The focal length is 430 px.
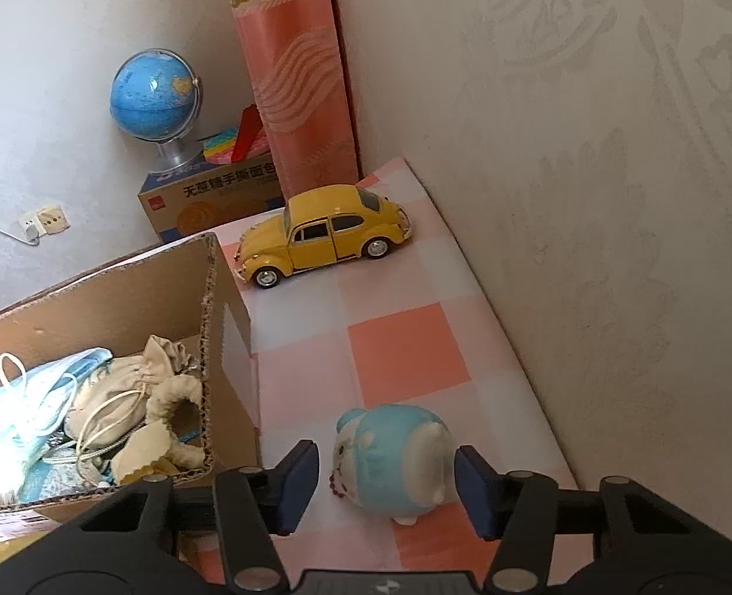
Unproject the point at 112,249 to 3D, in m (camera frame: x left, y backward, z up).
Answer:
(0.769, -1.169, 0.165)

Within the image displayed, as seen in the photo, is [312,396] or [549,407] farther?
[312,396]

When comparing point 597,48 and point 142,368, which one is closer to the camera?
point 597,48

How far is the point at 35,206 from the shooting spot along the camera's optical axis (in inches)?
39.24

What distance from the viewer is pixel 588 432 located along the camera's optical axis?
0.157 metres

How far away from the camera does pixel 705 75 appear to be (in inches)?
2.58

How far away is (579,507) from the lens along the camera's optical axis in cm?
7.6

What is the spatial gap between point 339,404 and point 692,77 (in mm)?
202

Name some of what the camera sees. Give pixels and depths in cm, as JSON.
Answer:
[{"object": "plush toy", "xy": [397, 463], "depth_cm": 14.8}, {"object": "cream drawstring pouch", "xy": [127, 395], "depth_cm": 19.2}]

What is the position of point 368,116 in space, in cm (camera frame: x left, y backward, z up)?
(-0.1, -56.7, 24.9)

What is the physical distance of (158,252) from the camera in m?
0.218

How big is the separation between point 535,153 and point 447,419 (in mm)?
127

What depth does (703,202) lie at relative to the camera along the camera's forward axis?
7.9 cm

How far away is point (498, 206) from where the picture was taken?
212 mm

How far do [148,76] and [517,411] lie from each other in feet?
2.972

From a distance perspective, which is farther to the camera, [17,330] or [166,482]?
[17,330]

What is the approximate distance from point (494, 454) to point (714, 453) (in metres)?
0.111

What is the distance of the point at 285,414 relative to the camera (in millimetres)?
218
